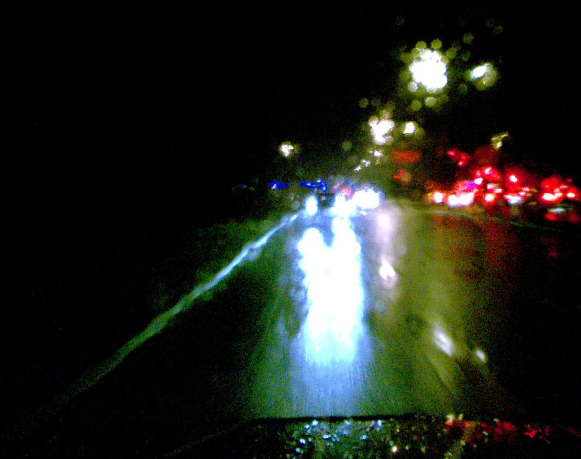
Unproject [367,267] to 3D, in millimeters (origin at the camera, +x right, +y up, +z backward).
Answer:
(1714, -851, -9912)

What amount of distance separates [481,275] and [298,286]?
3.56 meters

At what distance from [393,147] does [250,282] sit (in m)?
46.0

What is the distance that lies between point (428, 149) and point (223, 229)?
38808 mm

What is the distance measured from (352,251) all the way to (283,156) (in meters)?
49.3

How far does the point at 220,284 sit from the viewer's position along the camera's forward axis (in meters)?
8.71

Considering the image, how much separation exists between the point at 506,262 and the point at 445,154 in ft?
177

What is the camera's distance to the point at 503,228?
18.3m

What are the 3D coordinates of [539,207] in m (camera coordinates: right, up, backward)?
(16.44, 1.42, -28.20)

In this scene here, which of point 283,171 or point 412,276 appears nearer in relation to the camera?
point 412,276

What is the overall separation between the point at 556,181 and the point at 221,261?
5562 centimetres

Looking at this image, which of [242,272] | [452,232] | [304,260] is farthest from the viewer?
[452,232]

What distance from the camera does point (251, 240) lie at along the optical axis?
1415 centimetres

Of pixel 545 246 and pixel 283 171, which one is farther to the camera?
pixel 283 171

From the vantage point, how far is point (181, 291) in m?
7.19

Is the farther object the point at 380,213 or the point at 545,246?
the point at 380,213

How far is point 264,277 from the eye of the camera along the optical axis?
9.33 m

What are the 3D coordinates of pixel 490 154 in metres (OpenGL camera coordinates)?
(27.14, 10.12, -57.93)

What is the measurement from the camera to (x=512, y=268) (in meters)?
9.12

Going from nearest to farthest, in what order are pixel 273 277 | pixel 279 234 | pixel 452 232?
pixel 273 277, pixel 452 232, pixel 279 234

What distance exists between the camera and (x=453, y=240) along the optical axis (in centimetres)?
1443

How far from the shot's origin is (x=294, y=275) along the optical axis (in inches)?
369

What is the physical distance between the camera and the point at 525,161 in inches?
2218
